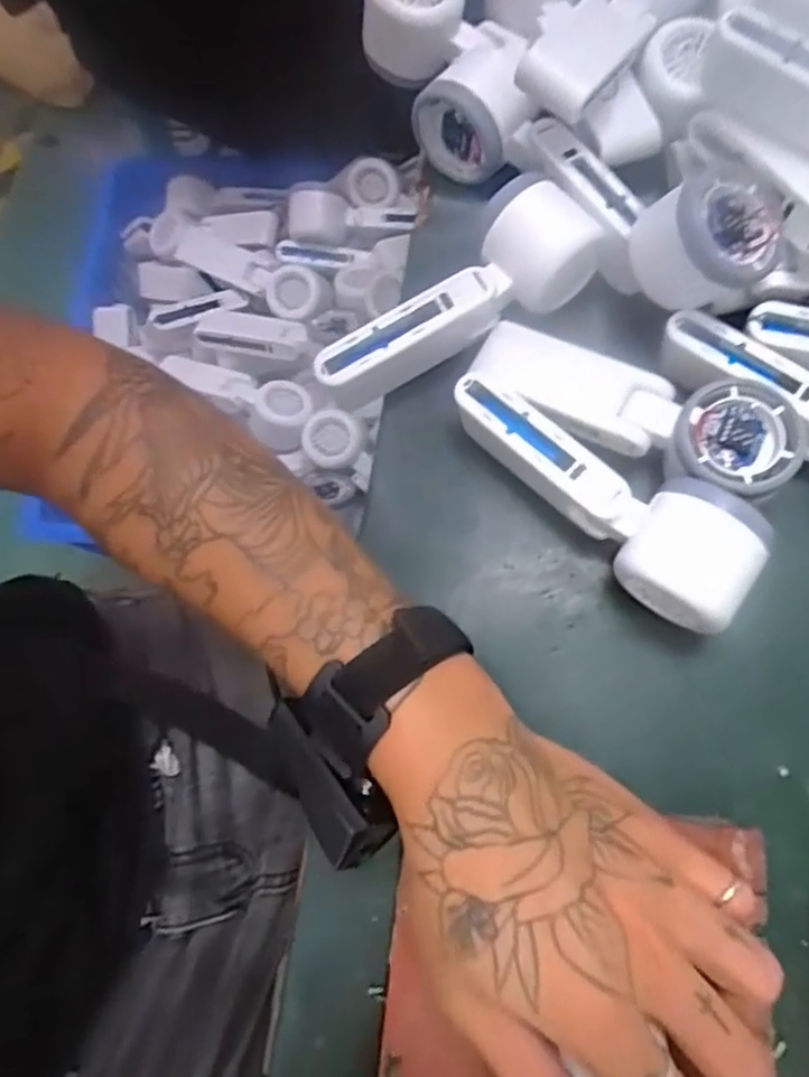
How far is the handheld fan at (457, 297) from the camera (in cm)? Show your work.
Edges: (342, 407), (582, 215)
True size ≈ 16.2 cm
Size in pixels = √((582 − 342)² + (407 − 215)²) = 307 px
Focal length ≈ 720 px
Distance from the camera = focal length × true size ÷ size in pixels = 720 × 16.2 ÷ 307 = 38.0 cm
